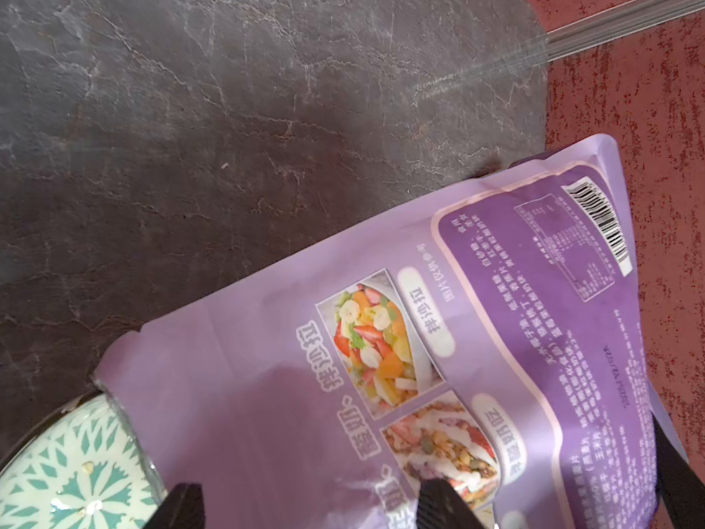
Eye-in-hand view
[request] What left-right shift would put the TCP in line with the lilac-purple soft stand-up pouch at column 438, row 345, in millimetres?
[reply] 42 to the right
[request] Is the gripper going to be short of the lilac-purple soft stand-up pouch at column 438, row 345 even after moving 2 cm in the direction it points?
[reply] yes
